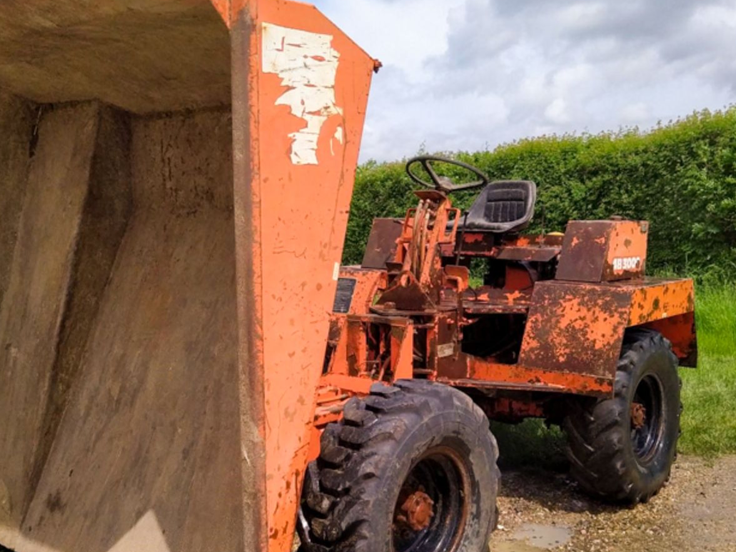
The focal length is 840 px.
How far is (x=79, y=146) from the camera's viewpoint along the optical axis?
3.45 m

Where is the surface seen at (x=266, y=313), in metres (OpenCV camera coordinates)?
(-0.28, 0.10, 2.29)

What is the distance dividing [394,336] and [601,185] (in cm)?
758

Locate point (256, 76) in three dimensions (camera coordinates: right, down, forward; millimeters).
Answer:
(-293, -518, 2236)

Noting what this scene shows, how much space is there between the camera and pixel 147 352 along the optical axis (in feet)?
10.8

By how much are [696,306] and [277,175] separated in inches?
306

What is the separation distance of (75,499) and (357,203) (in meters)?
11.1

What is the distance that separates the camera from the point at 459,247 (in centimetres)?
540

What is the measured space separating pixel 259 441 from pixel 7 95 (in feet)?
6.74

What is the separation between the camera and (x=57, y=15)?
101 inches

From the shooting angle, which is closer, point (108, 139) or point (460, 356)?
point (108, 139)

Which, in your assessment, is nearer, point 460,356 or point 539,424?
point 460,356

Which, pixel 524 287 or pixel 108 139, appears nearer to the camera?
pixel 108 139

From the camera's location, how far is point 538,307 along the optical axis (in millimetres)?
4482

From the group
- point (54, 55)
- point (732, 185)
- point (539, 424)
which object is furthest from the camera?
point (732, 185)

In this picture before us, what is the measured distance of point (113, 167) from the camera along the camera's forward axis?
3515mm

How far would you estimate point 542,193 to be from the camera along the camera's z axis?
11.2 m

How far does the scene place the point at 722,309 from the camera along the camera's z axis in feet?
29.6

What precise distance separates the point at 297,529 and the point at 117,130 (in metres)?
1.83

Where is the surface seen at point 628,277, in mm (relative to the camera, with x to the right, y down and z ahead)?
(1543, 15, 5061)

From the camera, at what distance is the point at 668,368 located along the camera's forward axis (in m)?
4.90

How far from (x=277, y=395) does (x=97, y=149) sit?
5.31 ft

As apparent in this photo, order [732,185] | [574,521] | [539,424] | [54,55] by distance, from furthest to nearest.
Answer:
[732,185] → [539,424] → [574,521] → [54,55]
